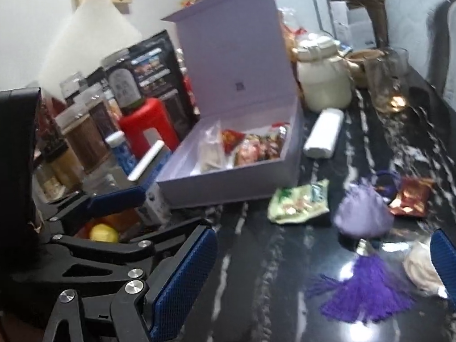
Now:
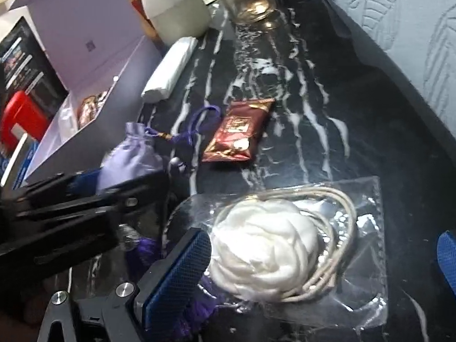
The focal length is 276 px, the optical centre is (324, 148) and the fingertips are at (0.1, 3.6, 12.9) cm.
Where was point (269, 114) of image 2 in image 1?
[430, 189]
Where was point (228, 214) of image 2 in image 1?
[422, 245]
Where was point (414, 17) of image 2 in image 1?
out of view
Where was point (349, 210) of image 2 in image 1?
out of view
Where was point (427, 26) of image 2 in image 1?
out of view
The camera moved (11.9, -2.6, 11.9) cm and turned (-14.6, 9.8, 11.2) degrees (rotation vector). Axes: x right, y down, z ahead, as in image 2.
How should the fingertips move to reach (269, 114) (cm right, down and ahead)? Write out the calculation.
Same point in image 1: (430, 189)
Lens distortion: too large to triangulate
Estimated depth ≈ 22.2 cm
Right of the camera ≈ -4.6 cm
Down from the camera ≈ -2.9 cm
Offset = (right, down, depth) − fingertips = (-4.6, -2.9, 22.2) − (0.1, 3.6, 12.9) = (-4.7, -6.5, 9.3) cm
Between the fingers? no
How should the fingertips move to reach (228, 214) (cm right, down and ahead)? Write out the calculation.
Same point in image 1: (422, 245)
Lens distortion: too large to triangulate
Estimated depth ≈ 15.1 cm
Right of the camera ≈ -5.6 cm
Down from the camera ≈ 3.9 cm
Offset = (right, down, depth) − fingertips = (-5.6, 3.9, 15.1) − (0.1, 3.6, 12.9) = (-5.7, 0.3, 2.2) cm
Between the fingers? no
